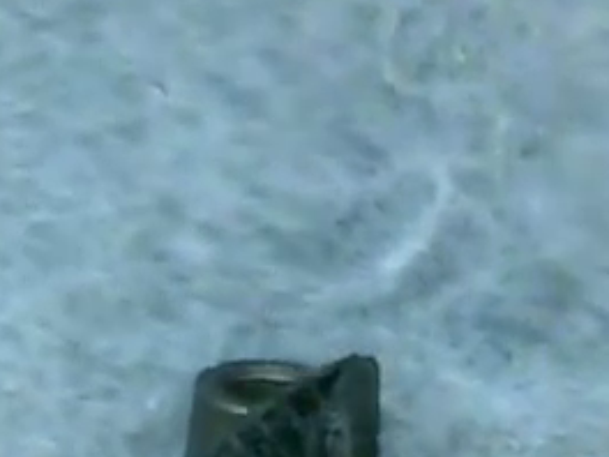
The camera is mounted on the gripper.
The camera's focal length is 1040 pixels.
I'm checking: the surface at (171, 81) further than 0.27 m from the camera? no
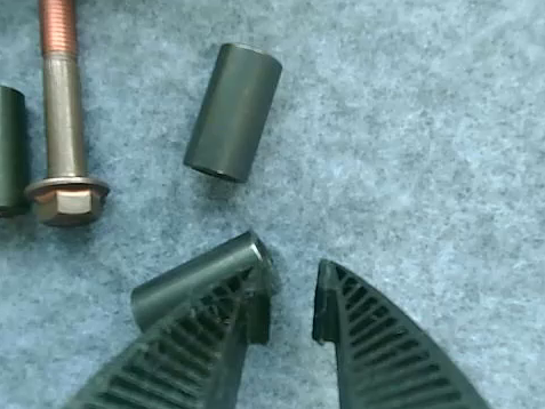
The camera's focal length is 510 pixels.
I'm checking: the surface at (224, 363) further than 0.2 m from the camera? no
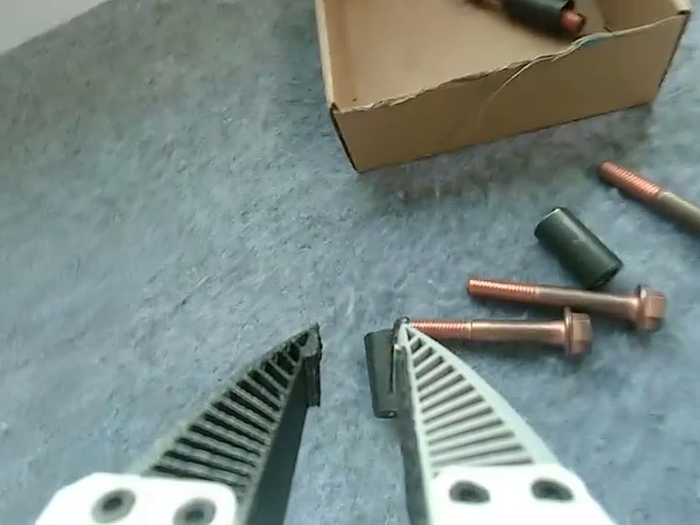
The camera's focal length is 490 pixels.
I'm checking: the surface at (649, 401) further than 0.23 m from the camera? no
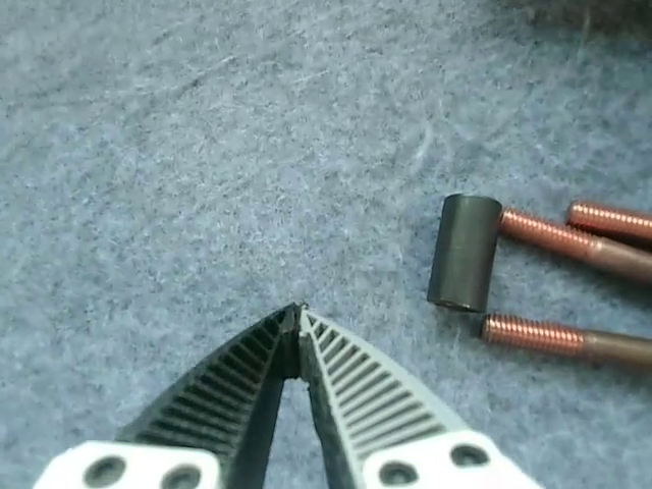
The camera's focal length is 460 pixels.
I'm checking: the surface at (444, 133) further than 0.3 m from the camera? no
